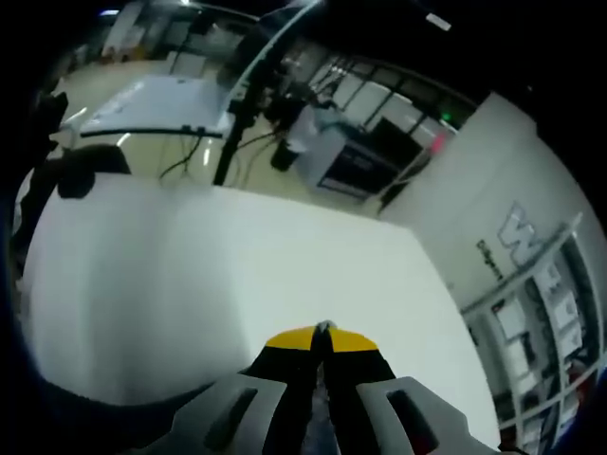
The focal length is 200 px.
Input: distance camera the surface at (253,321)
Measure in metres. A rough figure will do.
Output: The camera is 0.24 m from the surface at (253,321).
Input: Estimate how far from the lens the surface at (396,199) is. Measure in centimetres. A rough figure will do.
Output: About 254 cm.
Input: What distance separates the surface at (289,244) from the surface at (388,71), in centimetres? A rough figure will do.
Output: 505 cm
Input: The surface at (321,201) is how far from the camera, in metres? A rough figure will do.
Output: Roughly 2.22 m.
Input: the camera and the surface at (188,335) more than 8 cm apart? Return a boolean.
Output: True
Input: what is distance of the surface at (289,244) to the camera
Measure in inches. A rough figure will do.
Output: It's about 14 in away.
